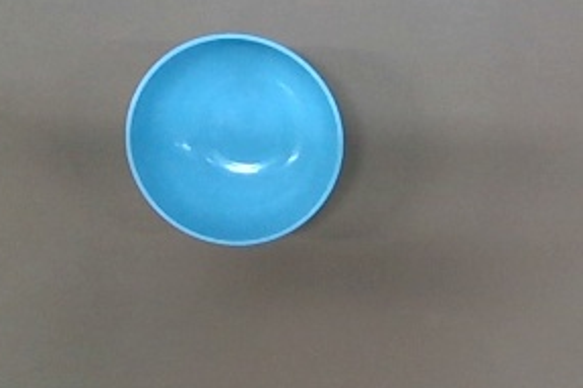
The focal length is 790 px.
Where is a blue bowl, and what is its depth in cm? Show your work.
Location: (234, 141)
Opposite edges: (126, 140), (344, 140)
Apparent size = 344 - 126 = 218 px
Actual size ≈ 13.9 cm
Depth = focal length × actual size / apparent size = 790 × 13.9 / 218 = 50.4 cm
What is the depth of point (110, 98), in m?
0.54
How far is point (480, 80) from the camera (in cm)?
53.6
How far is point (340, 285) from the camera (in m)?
0.56
